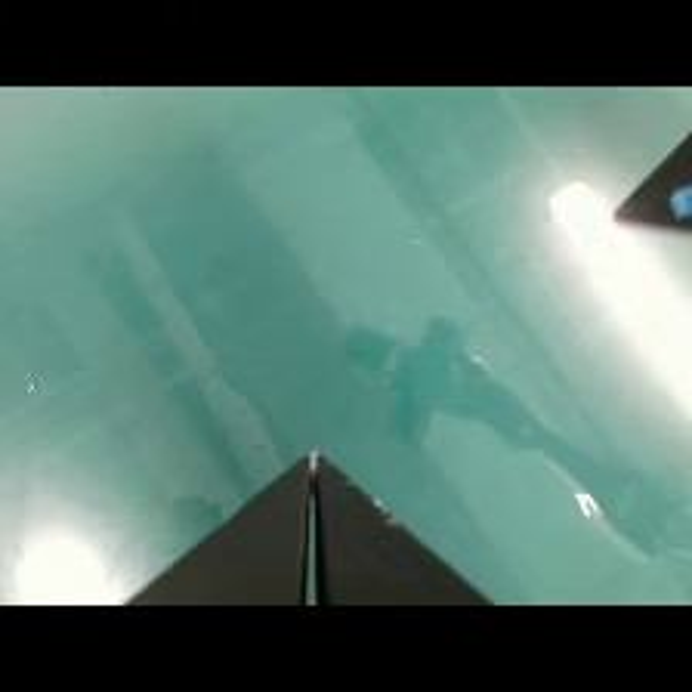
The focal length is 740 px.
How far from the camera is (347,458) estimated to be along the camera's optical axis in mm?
487

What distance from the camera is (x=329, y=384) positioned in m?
0.496

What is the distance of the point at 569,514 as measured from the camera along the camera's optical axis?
0.502m

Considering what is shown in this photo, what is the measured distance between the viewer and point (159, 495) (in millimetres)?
465

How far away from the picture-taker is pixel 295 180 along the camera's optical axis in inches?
20.81

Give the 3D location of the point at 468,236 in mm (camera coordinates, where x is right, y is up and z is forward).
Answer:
(105, 88, 535)

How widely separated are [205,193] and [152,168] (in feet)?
0.132

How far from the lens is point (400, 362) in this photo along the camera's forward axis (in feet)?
1.664

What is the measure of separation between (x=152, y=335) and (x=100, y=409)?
0.058 metres

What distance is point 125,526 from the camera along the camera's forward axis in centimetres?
45.8

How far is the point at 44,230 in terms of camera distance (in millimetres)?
495

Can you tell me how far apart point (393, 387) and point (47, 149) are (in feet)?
0.942

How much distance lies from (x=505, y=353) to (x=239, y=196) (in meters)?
0.216

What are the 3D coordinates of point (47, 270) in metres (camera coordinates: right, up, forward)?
(-0.181, 0.058, 0.489)

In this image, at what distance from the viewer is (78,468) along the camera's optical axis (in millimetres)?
463

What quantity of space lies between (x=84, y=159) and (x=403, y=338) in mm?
251

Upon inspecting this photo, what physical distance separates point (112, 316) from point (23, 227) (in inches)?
3.38

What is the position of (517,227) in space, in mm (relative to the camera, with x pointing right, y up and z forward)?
(142, 96, 542)
